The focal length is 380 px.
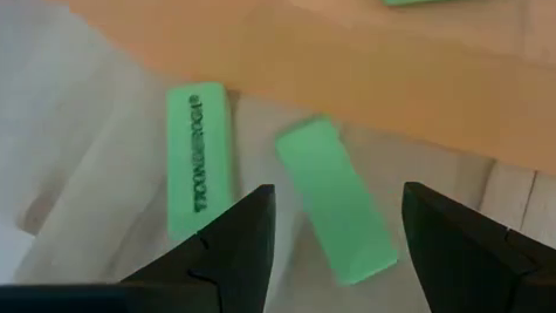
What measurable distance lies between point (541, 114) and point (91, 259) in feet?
0.560

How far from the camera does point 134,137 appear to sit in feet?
0.505

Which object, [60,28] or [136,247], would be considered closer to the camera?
[136,247]

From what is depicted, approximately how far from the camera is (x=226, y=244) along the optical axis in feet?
0.240

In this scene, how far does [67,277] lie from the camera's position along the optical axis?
0.463 feet

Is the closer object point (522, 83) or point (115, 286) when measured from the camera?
point (115, 286)

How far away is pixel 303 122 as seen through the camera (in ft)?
0.479

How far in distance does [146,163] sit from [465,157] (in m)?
0.118

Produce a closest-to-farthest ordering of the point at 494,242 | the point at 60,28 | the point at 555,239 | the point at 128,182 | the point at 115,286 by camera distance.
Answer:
the point at 115,286, the point at 494,242, the point at 555,239, the point at 128,182, the point at 60,28

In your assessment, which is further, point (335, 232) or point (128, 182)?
point (128, 182)

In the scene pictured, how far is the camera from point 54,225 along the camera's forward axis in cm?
14.8

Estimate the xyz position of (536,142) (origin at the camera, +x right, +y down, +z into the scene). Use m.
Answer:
(0.093, -0.005, 0.131)

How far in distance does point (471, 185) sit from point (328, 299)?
63 mm

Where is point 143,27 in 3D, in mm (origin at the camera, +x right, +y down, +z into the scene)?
(-58, -56, 169)

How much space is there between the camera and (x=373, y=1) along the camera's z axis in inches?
6.19

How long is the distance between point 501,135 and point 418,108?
0.031m

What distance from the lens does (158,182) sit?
0.147 m

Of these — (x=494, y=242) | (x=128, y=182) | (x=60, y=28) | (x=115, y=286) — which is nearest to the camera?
(x=115, y=286)

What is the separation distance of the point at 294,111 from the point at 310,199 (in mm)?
36

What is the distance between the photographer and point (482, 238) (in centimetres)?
7.2

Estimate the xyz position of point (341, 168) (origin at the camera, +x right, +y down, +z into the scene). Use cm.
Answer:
(2.2, 0.4, 13.1)

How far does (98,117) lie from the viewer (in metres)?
0.159

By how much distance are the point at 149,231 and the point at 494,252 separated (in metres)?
0.113
